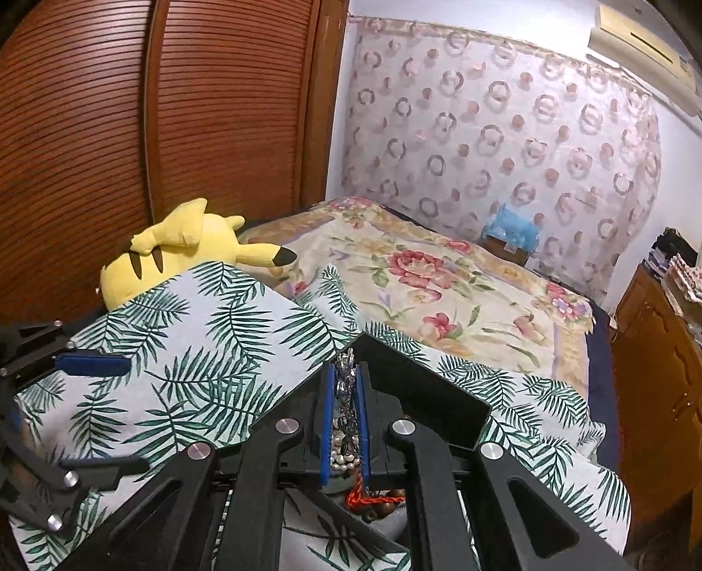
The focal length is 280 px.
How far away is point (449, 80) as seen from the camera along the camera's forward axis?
4.811 ft

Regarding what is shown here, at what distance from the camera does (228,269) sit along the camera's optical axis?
39.9cm

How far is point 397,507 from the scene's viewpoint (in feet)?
0.54

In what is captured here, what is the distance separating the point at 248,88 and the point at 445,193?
1476 millimetres

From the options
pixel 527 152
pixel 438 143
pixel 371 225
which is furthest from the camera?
pixel 438 143

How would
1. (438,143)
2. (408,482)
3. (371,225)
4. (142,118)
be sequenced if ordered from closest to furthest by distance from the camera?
(408,482) → (142,118) → (371,225) → (438,143)

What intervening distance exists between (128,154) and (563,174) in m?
2.19

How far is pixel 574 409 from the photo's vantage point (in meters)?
0.41

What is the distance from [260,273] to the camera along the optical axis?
788 mm

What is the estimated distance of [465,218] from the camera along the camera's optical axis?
1868mm

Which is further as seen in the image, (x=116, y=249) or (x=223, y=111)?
(x=223, y=111)

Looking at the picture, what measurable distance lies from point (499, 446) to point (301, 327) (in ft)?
0.90

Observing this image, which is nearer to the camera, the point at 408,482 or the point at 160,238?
the point at 408,482

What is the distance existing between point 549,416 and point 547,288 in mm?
843

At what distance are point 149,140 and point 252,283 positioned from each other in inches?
27.50

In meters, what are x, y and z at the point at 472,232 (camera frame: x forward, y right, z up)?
(1.883, 0.866, 0.385)

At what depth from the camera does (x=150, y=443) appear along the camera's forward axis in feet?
0.57

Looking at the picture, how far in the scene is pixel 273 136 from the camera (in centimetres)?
105.5

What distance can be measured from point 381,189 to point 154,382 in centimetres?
212.2

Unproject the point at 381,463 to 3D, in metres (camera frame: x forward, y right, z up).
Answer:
(0.067, 0.009, -0.049)

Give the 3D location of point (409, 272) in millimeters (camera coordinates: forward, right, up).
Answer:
(1026, 212, 49)

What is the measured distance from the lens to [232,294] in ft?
1.16

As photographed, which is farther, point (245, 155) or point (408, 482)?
point (245, 155)
